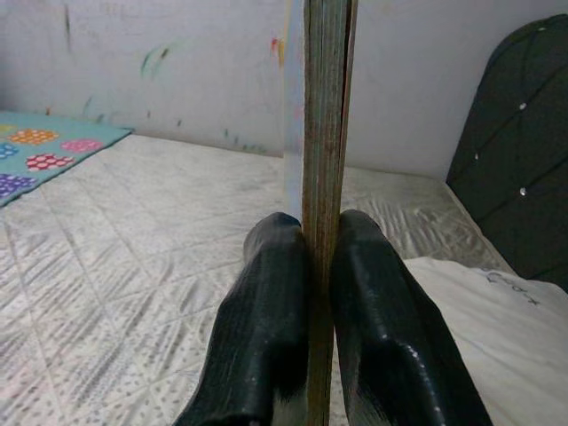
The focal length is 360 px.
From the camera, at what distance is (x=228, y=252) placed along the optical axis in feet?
2.661

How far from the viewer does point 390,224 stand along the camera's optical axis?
3.324 feet

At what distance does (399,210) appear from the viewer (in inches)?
43.10

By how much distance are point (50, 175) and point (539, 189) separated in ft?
4.223

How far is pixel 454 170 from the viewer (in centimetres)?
126.4

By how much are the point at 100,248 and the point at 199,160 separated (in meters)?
0.565

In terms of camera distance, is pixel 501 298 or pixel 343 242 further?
pixel 501 298

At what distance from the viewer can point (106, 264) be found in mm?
727

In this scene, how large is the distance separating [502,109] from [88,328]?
114.8 centimetres

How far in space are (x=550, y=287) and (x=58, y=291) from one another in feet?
2.864

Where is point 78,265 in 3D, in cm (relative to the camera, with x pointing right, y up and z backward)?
(-40.6, -11.1, -71.2)

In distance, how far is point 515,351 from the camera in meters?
0.448

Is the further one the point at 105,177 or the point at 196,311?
the point at 105,177

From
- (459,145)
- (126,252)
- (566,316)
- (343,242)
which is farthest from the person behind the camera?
(459,145)

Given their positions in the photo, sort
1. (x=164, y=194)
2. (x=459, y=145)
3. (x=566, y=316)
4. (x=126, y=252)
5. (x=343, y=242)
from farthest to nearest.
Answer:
(x=459, y=145), (x=164, y=194), (x=126, y=252), (x=566, y=316), (x=343, y=242)

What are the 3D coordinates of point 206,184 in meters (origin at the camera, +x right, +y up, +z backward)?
(-0.237, 0.079, -1.108)

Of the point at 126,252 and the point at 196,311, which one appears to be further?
the point at 126,252

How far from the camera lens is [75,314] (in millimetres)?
604

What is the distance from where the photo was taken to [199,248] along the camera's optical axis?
0.814 m

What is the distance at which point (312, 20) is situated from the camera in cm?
7.4

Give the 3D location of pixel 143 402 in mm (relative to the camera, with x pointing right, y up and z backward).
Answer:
(-190, -262, -488)

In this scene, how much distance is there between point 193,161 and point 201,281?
63.7cm

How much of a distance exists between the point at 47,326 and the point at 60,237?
26.7 centimetres
